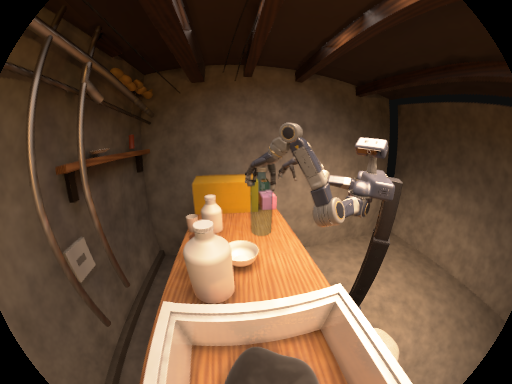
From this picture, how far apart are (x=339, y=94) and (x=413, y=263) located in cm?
280.4

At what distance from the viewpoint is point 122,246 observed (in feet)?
4.078

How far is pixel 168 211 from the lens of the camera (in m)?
2.013

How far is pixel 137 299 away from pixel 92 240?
0.859 m

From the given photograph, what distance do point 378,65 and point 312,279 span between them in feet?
6.951

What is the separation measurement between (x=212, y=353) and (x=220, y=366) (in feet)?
0.188

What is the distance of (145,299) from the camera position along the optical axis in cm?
133.5

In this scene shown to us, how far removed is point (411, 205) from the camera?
2176 millimetres

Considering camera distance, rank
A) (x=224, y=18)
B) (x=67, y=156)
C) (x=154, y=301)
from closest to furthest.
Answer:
(x=67, y=156)
(x=224, y=18)
(x=154, y=301)

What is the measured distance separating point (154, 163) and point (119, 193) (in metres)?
0.651

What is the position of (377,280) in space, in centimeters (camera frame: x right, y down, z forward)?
(156.1, 113.7, 158.3)

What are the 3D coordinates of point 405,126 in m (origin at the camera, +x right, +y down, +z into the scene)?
(2.786, -1.221, 2.129)

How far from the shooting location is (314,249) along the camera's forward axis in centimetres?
241.8

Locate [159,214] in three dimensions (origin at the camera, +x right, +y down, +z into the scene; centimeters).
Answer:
(-128.6, 30.0, 200.3)

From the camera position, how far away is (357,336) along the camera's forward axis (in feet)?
0.878

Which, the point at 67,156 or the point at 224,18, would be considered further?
the point at 224,18

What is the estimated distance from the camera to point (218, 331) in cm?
36.7

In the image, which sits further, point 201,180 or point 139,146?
point 139,146

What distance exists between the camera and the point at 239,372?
26.7cm

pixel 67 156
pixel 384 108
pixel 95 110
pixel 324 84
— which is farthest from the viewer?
pixel 384 108

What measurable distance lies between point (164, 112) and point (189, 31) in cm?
112.9

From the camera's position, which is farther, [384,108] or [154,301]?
[384,108]

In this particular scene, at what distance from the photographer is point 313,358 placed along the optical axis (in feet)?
1.112
